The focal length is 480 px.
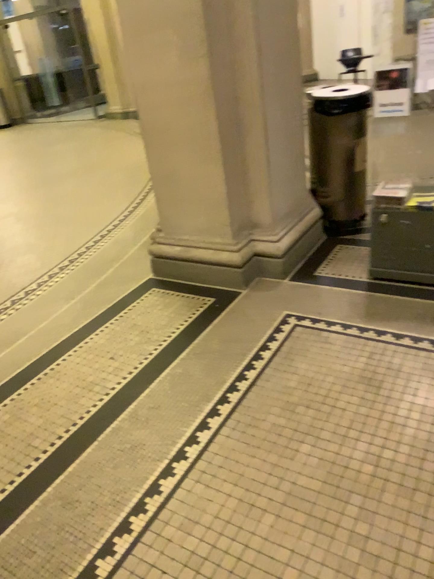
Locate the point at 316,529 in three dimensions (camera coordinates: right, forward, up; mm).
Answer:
(301, 1424, -737)

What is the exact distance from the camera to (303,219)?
10.3 ft

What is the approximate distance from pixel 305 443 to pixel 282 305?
1.00 meters

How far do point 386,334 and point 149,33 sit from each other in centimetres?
194

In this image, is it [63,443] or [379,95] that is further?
[379,95]

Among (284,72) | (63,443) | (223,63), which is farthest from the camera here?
(284,72)

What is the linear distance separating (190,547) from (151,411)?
2.10 feet

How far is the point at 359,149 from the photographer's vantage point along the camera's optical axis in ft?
10.1

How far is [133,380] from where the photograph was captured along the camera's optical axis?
2199 millimetres

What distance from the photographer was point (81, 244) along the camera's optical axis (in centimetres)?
395

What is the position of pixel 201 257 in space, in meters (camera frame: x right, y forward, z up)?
(-0.09, 2.92, 0.16)

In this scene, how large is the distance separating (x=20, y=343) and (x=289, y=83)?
2.14 meters

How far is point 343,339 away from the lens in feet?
7.42

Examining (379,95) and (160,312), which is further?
(160,312)

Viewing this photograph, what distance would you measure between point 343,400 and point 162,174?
1.71 m

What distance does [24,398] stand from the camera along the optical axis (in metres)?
2.19

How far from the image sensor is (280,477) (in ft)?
5.27

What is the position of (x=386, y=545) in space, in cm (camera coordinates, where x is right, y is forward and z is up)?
(49, 135, -75)

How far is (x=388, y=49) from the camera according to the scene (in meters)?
2.19

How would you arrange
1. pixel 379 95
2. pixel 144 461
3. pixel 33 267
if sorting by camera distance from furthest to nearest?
pixel 33 267 → pixel 379 95 → pixel 144 461

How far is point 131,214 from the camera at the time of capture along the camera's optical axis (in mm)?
4441

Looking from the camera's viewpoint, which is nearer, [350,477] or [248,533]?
[248,533]

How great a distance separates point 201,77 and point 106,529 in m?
2.09
